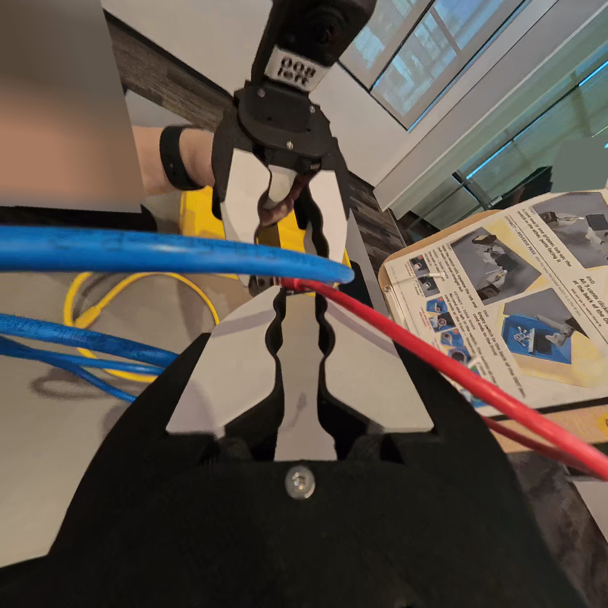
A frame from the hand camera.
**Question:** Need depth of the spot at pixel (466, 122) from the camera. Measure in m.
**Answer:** About 2.677 m

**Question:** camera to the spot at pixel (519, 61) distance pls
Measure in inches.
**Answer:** About 93.2 in

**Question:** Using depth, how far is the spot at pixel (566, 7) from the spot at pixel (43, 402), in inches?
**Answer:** About 159.1 in

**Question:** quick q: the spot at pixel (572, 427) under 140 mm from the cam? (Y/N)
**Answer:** N

